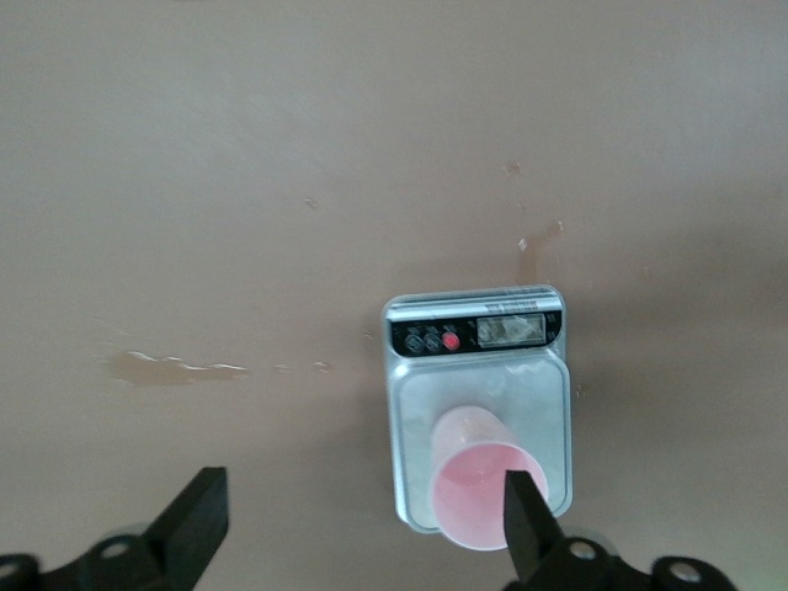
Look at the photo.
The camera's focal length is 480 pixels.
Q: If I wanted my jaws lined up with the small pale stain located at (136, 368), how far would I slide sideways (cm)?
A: Probably 20.8cm left.
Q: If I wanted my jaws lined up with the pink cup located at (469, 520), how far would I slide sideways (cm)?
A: Probably 5.9cm right.
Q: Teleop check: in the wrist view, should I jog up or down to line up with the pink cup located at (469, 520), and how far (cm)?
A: A correction of 10.0cm down.
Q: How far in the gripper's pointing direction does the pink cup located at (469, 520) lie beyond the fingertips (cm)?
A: About 15.0cm along the axis.
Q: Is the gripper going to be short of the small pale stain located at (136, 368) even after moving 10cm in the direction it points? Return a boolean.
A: True
